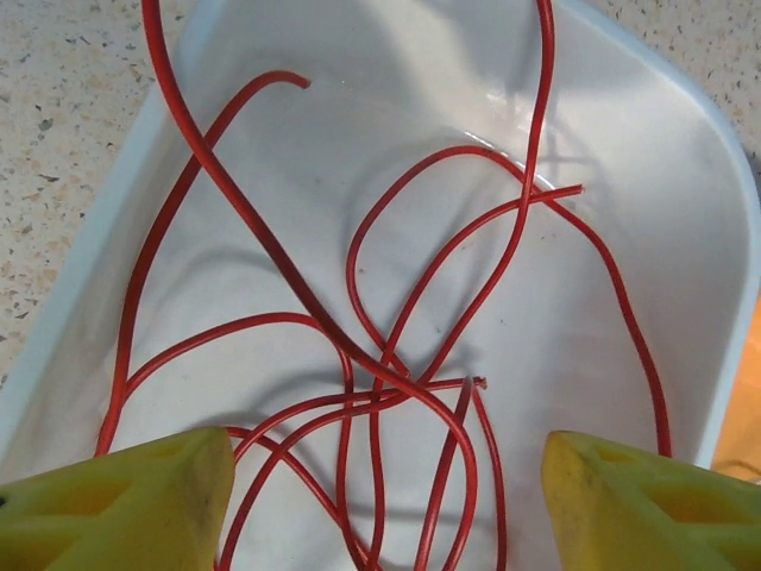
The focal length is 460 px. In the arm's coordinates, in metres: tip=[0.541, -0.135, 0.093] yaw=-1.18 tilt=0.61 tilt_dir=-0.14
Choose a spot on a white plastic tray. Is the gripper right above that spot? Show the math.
White plastic tray: at (421, 76)
Going straight down, the gripper lands at: (320, 392)
Offset right in the image ≈ 0.030 m
Offset up in the image ≈ 0.107 m
Image right, in the arm's axes = (cos(yaw), sin(yaw)) = (cos(-1.18), sin(-1.18)) = (0.381, -0.925)
Image up, in the arm's axes = (-sin(yaw), cos(yaw)) = (0.925, 0.381)
Move = offset right × image right + offset up × image up = 0.030 × (0.381, -0.925) + 0.107 × (0.925, 0.381) = (0.110, 0.013) m
Target = tip + move = (0.541, -0.135) + (0.110, 0.013) = (0.651, -0.122) m
Distance to move = √(0.110² + 0.013²) = 0.111 m
Lined up (within 0.02 m)? 0.111 ≥ 0.02, so no
